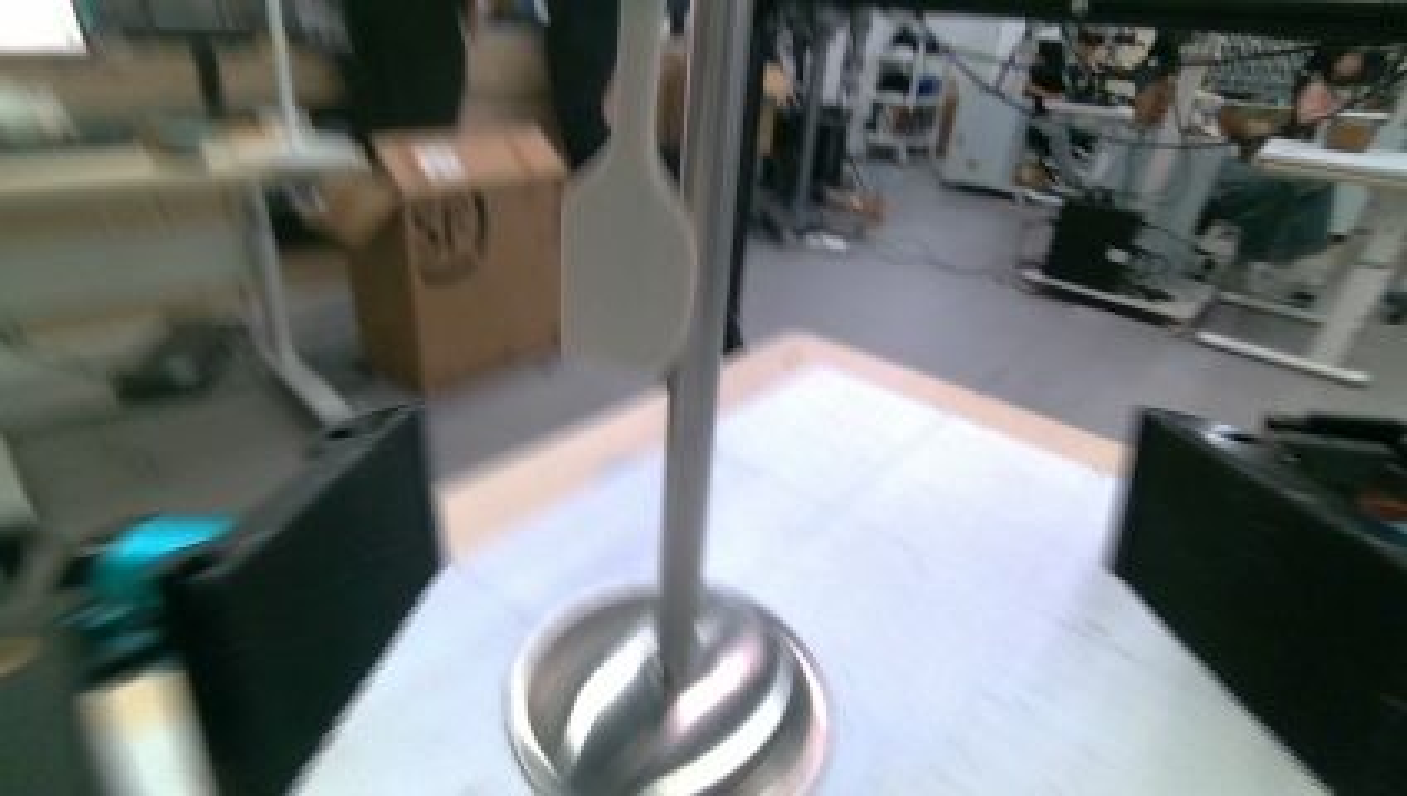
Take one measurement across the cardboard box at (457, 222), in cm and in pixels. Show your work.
Physical span ≈ 63.6 cm
Opposite edges: (457, 134), (457, 383)
Apparent span = 383 − 134 = 249 px
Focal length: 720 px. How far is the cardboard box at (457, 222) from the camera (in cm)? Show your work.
Distance from the camera = focal length × physical span ÷ apparent span = 720 × 63.6 ÷ 249 = 183.9 cm
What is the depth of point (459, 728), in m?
0.313
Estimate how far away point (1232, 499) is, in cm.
7.6
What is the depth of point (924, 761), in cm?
31.8
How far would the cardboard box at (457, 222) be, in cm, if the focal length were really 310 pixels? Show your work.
Distance from the camera = focal length × physical span ÷ apparent span = 310 × 63.6 ÷ 249 = 79.2 cm
